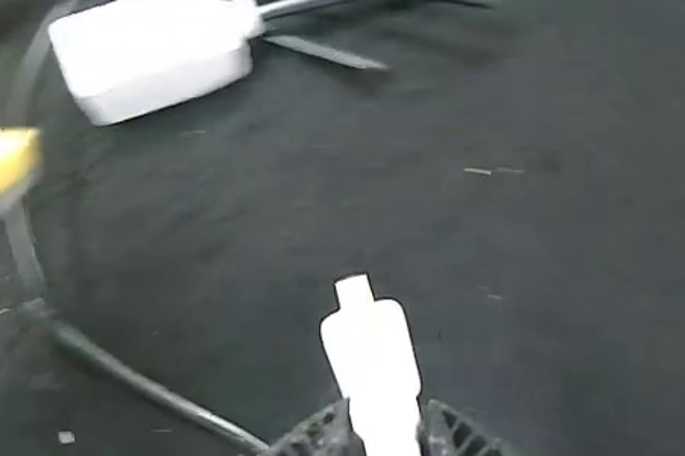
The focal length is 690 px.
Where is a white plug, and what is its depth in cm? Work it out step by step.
Position in the image: (366, 339)
Edges: (349, 414), (416, 395)
Size in pixels = sqrt((416 - 349)^2 + (414 - 395)^2) = 70 px
Actual size ≈ 1.2 cm
Depth = focal length * actual size / size in pixels = 690 * 1.2 / 70 = 11.8 cm
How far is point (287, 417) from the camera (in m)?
0.213
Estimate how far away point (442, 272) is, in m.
0.224
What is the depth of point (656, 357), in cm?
22.1
